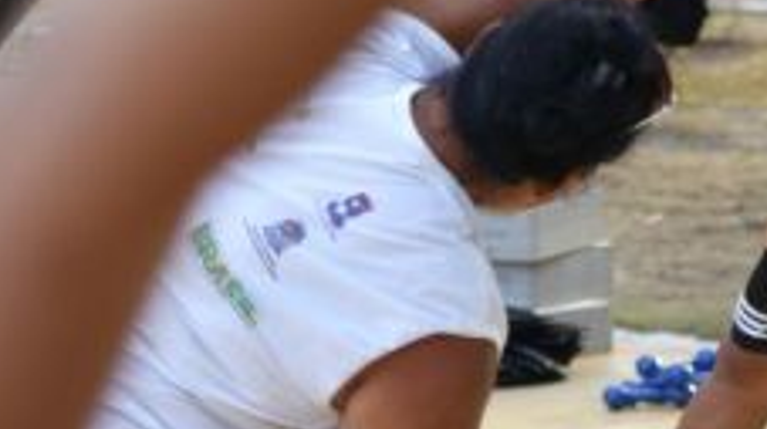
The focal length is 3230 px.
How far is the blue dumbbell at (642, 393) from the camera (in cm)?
815.6
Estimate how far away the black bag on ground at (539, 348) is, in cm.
855.5
